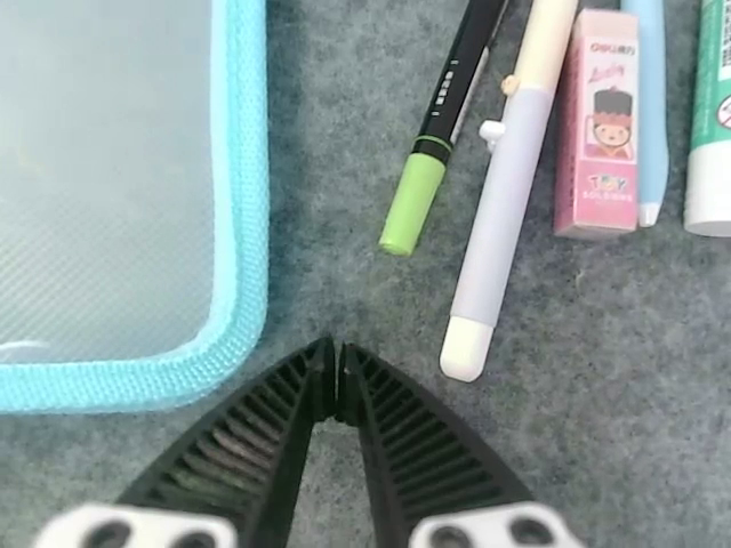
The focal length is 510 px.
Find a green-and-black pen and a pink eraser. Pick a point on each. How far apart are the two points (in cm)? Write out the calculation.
Green-and-black pen: pixel (425, 168), depth ≈ 13.3 cm
Pink eraser: pixel (597, 151), depth ≈ 13.3 cm
Difference in the image plane ≈ 4.5 cm
Depth difference = 13.3 - 13.3 = 0.0 cm
Straight-line distance = √(difference in the image plane² + depth difference²) = √(4.5² + 0.0²) = 4.5 cm
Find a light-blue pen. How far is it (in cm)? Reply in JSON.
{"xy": [653, 159], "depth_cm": 13.8}
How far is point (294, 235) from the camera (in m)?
0.141
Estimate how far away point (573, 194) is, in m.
0.133
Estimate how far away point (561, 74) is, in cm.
14.6
